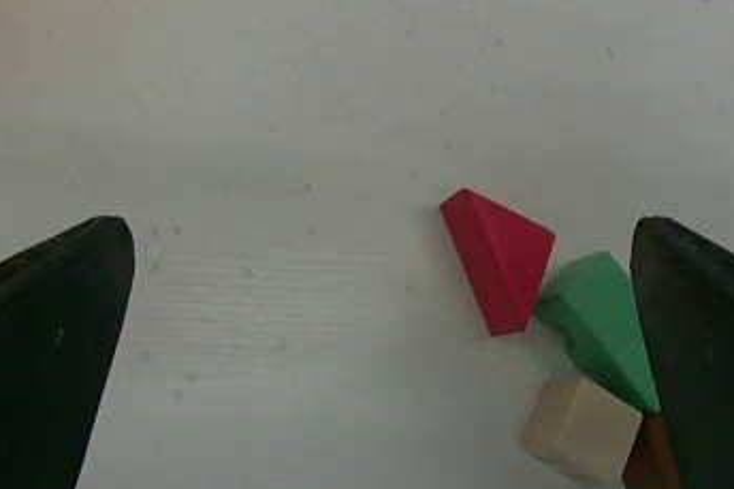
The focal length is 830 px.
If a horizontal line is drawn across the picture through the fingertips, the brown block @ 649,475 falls below it.
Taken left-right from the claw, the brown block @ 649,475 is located 0.098 m right.
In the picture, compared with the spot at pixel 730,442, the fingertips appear higher.
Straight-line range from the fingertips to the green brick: 0.196 m.
